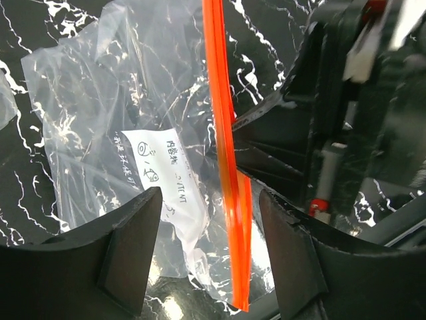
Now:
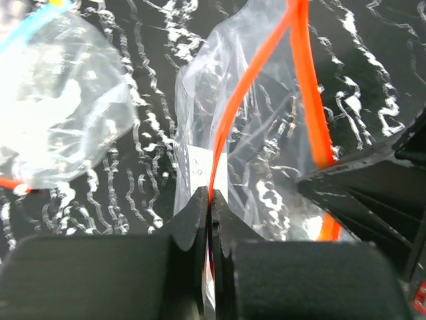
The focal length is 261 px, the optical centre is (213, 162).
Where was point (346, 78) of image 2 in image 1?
[243, 56]
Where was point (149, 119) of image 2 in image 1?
[35, 109]
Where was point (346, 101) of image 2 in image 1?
[246, 77]
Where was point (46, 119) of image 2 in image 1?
out of view
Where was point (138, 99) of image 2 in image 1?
[15, 85]
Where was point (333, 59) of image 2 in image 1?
[230, 39]
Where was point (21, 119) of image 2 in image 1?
out of view
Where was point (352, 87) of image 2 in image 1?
[248, 63]
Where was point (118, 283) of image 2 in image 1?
on the gripper
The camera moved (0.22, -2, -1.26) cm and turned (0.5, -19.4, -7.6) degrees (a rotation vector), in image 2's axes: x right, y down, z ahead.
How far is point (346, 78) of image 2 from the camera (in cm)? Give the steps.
In image 1: (243, 56)
Lens distortion: small
With the camera's turn undone = (243, 56) rotated by (-0.5, 19.4, 7.6) degrees = (356, 58)
Disparity in y = 58 - 78 = -20 px
Pixels from centre = 58 - 162 = -104 px
Depth = (focal length * move down - pixels from centre * move ahead) / disparity = (261 * (-2) - (-104) * (-1.26)) / (-20) = (-522 - 131.04) / (-20) = -653.04 / (-20) = 32.7 cm
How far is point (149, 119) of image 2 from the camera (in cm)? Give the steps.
In image 1: (35, 109)
Lens distortion: small
With the camera's turn undone = (35, 109) rotated by (-0.5, 19.4, 7.6) degrees = (150, 104)
Disparity in y = 104 - 119 = -15 px
Pixels from centre = 104 - 162 = -58 px
Depth = (focal length * move down - pixels from centre * move ahead) / disparity = (261 * (-2) - (-58) * (-1.26)) / (-15) = (-522 - 73.08) / (-15) = -595.08 / (-15) = 39.7 cm
